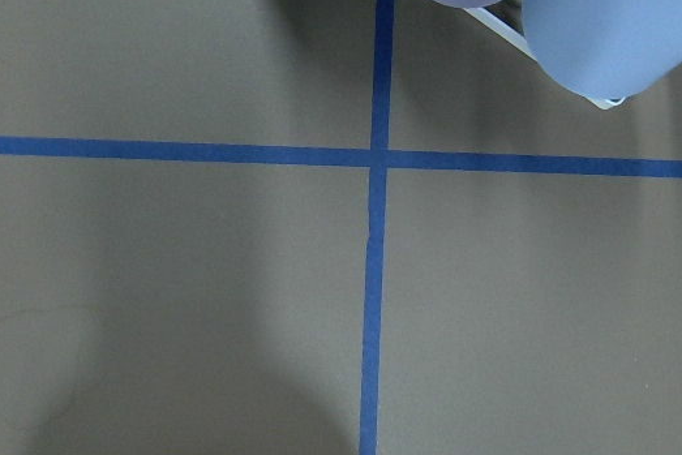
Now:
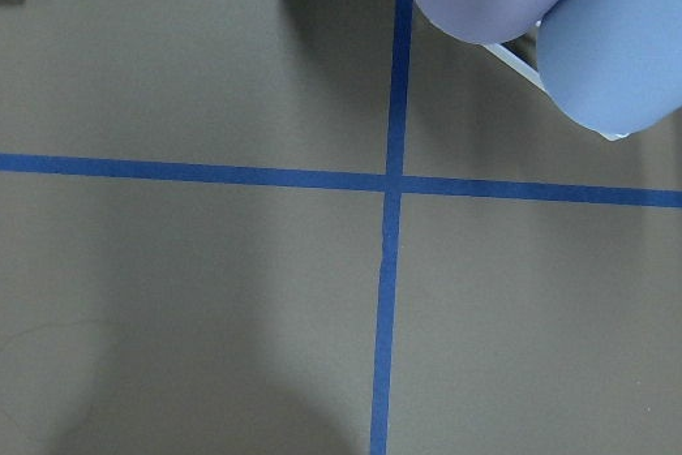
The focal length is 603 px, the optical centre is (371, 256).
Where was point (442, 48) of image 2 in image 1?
[427, 17]
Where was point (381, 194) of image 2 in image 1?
[366, 170]
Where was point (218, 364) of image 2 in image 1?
[203, 348]
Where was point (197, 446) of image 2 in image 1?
[184, 432]
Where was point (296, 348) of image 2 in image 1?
[283, 330]
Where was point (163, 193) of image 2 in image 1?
[142, 173]
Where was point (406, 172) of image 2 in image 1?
[391, 146]
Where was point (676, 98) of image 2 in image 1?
[667, 57]
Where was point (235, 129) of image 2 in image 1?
[214, 105]
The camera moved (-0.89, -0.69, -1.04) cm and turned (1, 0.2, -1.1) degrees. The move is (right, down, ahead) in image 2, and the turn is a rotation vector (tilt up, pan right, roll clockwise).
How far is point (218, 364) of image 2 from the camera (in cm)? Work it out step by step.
Match in image 1: (203, 348)
Lens distortion: small
Without the rotation = (203, 348) rotated by (-1, -0.2, 1.1) degrees = (198, 356)
Disparity in x = 198 − 218 = -20 px
Pixels from centre = 198 − 371 = -173 px
Depth = (focal length × move right − pixels from centre × move ahead) ÷ disparity = (603 × (-0.89) − (-173) × (-1.04)) ÷ (-20) = (-536.67 − 179.92) ÷ (-20) = -716.59 ÷ (-20) = 35.8 cm
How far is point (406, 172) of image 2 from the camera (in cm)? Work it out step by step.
Match in image 1: (391, 146)
Lens distortion: small
Without the rotation = (391, 146) rotated by (-1, -0.2, 1.1) degrees = (391, 157)
Disparity in x = 391 − 406 = -15 px
Pixels from centre = 391 − 371 = 20 px
Depth = (focal length × move right − pixels from centre × move ahead) ÷ disparity = (603 × (-0.89) − 20 × (-1.04)) ÷ (-15) = (-536.67 − (-20.8)) ÷ (-15) = -515.87 ÷ (-15) = 34.4 cm
